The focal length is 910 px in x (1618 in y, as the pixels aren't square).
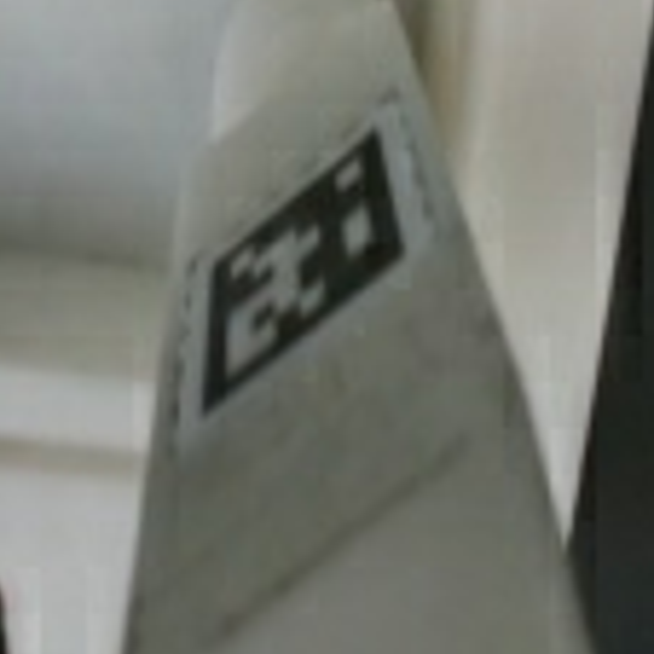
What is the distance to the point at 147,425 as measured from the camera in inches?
5.51

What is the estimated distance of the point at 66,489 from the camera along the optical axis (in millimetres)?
141

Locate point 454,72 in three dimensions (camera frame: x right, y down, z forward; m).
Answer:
(0.019, -0.022, 0.137)

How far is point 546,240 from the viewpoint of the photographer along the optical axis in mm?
138

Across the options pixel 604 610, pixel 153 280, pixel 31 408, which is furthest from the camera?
pixel 604 610

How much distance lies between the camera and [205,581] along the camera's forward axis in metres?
0.067

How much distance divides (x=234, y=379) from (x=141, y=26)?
0.077 m

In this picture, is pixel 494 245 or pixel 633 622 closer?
pixel 494 245

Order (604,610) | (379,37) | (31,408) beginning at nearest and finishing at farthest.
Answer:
(379,37)
(31,408)
(604,610)

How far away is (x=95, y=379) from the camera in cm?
13.8

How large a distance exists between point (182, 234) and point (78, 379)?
0.121ft

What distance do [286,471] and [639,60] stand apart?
8.3 centimetres

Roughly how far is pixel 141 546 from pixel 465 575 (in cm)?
2.6

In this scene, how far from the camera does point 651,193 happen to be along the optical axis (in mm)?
171

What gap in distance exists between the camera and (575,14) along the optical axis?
0.129 m

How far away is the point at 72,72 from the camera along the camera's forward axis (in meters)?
0.149

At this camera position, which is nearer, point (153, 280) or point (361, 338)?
point (361, 338)

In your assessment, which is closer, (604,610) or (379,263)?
(379,263)

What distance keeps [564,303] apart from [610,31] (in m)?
0.025

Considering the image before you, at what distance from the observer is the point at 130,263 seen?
15.9 cm

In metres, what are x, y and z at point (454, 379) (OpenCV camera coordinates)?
(0.009, 0.002, 0.067)

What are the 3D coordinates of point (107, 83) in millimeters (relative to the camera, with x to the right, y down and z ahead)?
(-37, -23, 151)

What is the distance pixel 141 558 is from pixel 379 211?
3.0cm
